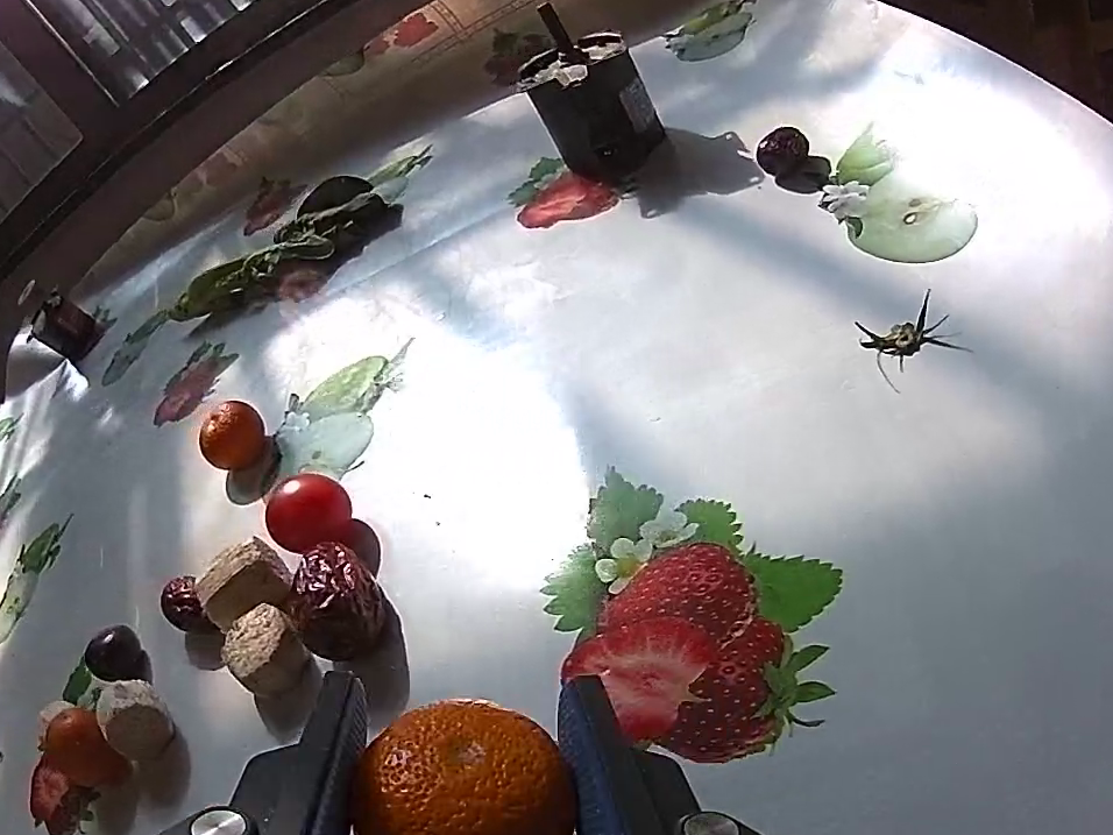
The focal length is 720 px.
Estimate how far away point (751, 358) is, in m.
0.212
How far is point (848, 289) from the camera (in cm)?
20.6
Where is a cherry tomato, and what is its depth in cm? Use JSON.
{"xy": [306, 514], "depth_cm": 25.1}
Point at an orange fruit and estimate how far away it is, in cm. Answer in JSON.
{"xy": [462, 798], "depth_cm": 9.6}
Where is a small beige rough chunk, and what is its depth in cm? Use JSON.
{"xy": [248, 577], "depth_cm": 24.8}
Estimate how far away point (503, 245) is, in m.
0.340
